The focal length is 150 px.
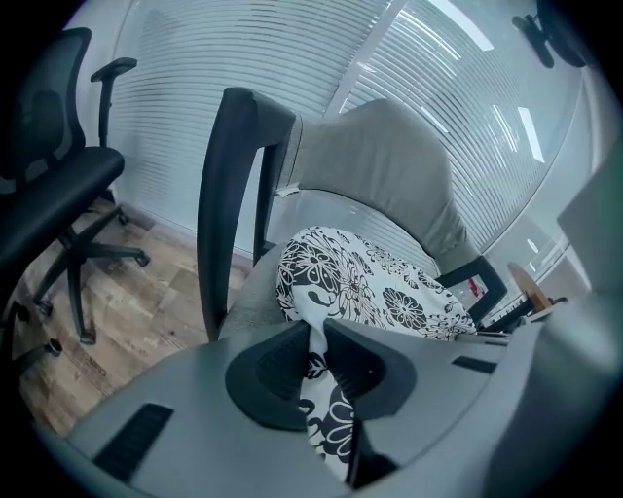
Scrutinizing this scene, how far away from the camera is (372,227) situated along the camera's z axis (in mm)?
569

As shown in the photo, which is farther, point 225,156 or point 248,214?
point 248,214

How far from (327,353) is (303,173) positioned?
23.7cm

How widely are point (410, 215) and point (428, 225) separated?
5.8cm

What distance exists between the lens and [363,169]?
29.4cm

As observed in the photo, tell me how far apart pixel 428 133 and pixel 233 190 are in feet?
1.474

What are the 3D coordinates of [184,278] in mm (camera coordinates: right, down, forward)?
(-558, 135, 515)

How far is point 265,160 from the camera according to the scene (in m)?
0.148

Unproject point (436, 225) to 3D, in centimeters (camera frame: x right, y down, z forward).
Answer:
(33.0, -6.1, 32.0)

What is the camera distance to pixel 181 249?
57.6cm

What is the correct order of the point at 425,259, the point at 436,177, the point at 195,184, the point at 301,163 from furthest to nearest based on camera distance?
the point at 425,259, the point at 195,184, the point at 436,177, the point at 301,163

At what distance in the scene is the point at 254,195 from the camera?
50.3 cm

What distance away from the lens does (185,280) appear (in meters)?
0.512

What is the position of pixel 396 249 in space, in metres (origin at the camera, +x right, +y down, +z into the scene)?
(0.394, 0.007, 0.633)

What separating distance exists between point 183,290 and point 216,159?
2.248 feet

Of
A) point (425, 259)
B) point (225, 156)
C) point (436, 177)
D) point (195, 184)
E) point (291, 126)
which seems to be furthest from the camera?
point (425, 259)

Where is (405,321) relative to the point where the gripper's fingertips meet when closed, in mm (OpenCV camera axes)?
(150, 72, 101)

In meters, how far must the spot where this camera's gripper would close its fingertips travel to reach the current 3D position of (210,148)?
0.134

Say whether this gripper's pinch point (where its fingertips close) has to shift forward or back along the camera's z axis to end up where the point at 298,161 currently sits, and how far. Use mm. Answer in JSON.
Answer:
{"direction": "forward", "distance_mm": 82}

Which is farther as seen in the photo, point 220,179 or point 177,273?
point 177,273

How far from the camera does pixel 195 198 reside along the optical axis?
20.28 inches

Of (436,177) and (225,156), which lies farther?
(436,177)

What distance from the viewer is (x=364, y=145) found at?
256mm

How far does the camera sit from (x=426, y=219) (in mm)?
332

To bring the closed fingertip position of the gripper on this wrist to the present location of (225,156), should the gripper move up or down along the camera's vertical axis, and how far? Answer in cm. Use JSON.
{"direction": "up", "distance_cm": 10.4}

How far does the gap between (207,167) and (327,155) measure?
0.708 ft

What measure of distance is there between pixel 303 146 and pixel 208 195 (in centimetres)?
15.3
